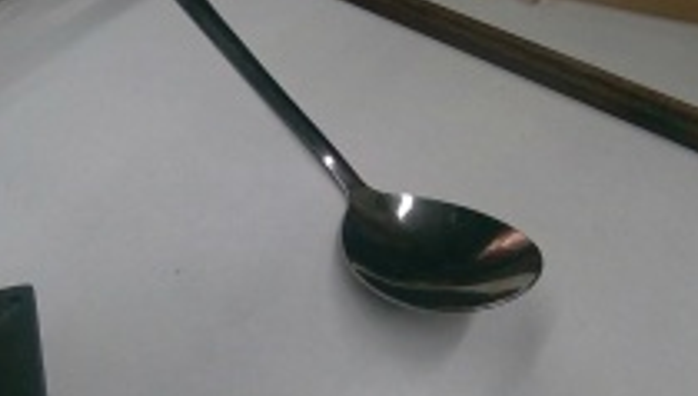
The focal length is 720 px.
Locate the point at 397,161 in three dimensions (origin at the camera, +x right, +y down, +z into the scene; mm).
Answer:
(13, -9, 194)

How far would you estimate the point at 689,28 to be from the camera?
0.264 m

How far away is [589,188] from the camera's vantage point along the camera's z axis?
0.654 feet

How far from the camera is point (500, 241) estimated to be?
0.515 ft

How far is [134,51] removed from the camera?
206mm

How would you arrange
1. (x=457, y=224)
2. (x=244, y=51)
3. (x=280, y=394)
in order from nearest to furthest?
1. (x=280, y=394)
2. (x=457, y=224)
3. (x=244, y=51)

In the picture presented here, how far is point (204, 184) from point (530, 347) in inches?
3.36

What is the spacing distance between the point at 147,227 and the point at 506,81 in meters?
0.120

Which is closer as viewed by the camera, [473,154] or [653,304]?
[653,304]

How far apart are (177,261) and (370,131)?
68mm

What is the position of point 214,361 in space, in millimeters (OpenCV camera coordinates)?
(-27, 33, 144)

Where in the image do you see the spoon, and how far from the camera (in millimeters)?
(437, 251), 156 millimeters

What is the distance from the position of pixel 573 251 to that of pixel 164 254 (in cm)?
10.0

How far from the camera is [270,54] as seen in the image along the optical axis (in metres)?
0.215

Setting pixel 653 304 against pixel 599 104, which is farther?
pixel 599 104

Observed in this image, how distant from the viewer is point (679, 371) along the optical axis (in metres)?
0.162

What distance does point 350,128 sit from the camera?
0.654 ft

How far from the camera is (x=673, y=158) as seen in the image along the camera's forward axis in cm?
21.4
